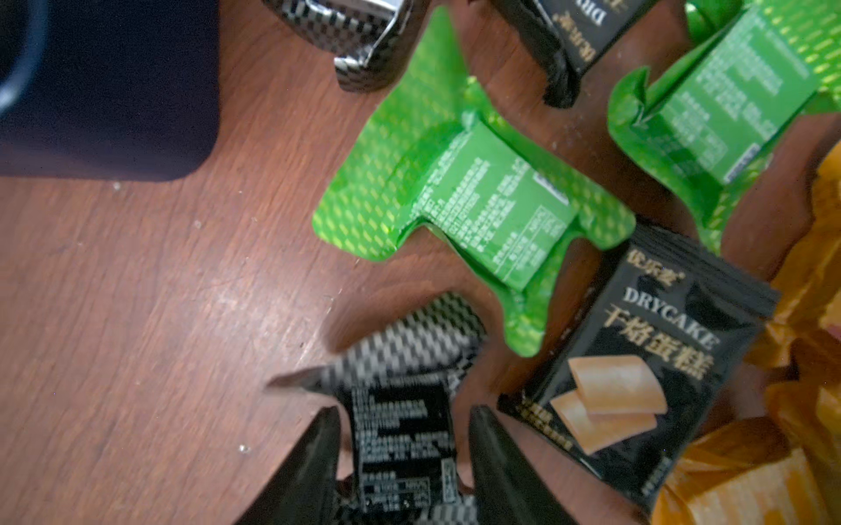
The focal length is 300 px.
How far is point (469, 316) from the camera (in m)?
0.099
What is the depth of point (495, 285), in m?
0.090
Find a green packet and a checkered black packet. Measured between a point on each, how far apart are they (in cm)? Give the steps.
Green packet: at (439, 168), depth ~ 8.7 cm
Checkered black packet: at (369, 40), depth ~ 9.1 cm
Offset in the image plane ~ 4.3 cm
Depth offset = 9.1 - 8.7 = 0.4 cm
Total distance = sqrt(offset in the image plane**2 + depth offset**2) = sqrt(4.3**2 + 0.4**2) = 4.3 cm
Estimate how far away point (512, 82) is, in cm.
10.2
